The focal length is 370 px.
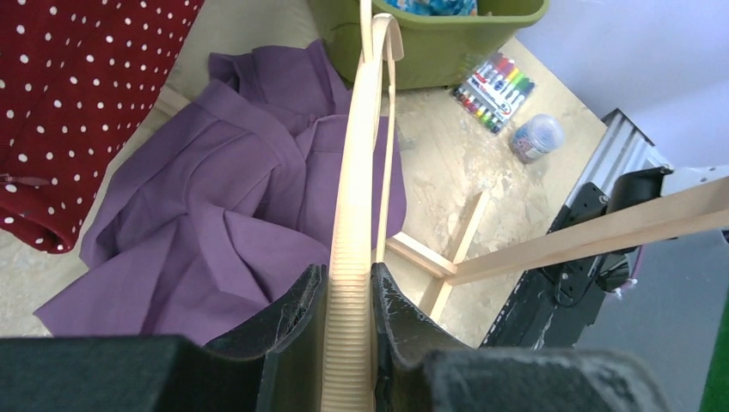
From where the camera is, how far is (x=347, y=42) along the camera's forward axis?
1.453 ft

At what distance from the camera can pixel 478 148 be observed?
22.41 inches

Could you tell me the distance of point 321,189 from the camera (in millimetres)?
380

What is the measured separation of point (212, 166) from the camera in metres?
0.291

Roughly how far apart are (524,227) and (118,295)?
50.4 cm

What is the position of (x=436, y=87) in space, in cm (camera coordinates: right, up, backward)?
(10.4, 19.1, -58.0)

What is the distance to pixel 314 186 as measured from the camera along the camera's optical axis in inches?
14.86

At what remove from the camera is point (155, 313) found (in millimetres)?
297

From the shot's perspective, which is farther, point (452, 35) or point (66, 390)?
point (452, 35)

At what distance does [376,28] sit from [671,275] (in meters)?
0.679

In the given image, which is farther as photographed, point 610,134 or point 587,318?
point 610,134

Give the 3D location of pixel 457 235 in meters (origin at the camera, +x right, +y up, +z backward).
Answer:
(0.119, -0.036, -0.503)

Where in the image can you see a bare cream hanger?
(357,197)

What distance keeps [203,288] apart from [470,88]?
482 mm

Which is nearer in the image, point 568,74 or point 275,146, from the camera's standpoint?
point 275,146

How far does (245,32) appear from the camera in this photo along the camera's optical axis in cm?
50.3

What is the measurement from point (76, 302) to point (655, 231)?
0.411m

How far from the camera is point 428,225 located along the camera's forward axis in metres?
0.498
